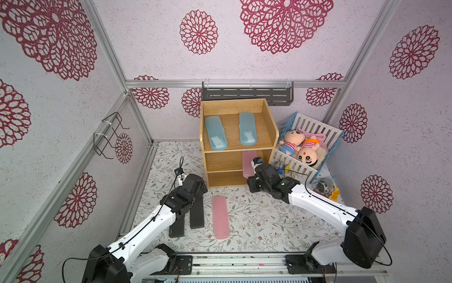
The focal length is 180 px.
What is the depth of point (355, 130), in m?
0.922
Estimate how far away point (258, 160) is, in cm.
75.6
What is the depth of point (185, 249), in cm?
79.9
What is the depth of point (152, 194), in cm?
97.9
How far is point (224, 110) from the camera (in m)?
0.890
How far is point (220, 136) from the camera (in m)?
0.780
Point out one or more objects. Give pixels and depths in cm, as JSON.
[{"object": "orange plush doll black hair", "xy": [307, 154], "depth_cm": 97.3}, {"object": "aluminium base rail", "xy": [229, 268], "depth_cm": 74.9}, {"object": "pink plush pig doll", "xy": [292, 139], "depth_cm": 105.0}, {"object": "white and blue crib basket", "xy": [305, 144], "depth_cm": 103.7}]
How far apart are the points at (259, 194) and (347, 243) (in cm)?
54.4
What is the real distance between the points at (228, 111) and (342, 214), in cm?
65.0
